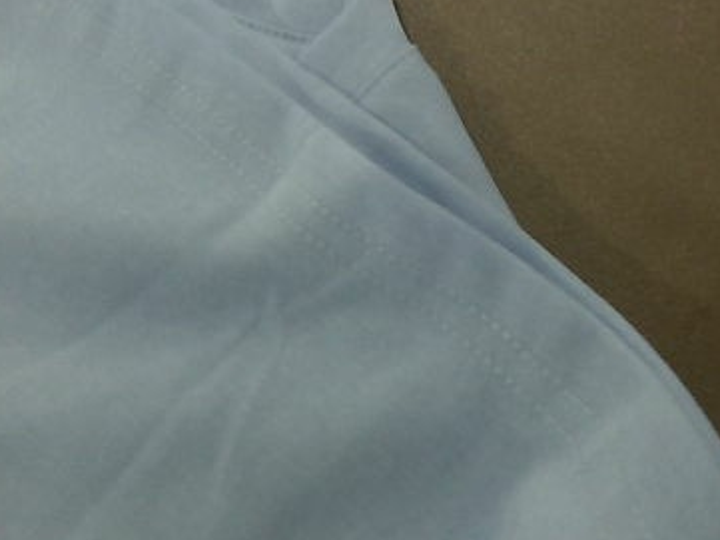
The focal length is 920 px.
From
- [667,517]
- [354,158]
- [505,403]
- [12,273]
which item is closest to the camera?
[667,517]

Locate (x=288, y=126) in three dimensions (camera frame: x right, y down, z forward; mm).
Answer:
(-16, -32, 204)

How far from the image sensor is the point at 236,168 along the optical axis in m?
0.21

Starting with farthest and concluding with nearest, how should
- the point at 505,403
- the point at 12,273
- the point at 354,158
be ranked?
the point at 12,273
the point at 354,158
the point at 505,403

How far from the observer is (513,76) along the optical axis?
189 mm

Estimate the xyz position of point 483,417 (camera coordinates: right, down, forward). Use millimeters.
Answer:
(23, 28, 175)

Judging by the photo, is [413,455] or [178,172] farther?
[178,172]

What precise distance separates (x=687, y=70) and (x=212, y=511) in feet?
0.42

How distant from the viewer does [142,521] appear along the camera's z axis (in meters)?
0.20

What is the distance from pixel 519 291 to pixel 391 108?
0.163 feet

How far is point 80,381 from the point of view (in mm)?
208

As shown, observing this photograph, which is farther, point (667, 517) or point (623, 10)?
point (623, 10)

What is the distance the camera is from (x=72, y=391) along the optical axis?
0.683ft

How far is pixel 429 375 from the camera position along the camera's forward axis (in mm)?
181

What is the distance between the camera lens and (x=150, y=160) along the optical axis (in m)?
0.21

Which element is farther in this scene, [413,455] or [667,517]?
[413,455]

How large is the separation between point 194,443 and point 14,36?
0.12 metres

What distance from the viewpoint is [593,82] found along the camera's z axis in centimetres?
18.3

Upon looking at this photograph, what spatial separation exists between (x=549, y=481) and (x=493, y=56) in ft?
0.29

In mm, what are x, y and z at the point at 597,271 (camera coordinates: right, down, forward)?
(45, 0, 174)

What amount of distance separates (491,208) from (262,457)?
6.8 centimetres

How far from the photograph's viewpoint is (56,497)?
0.667ft
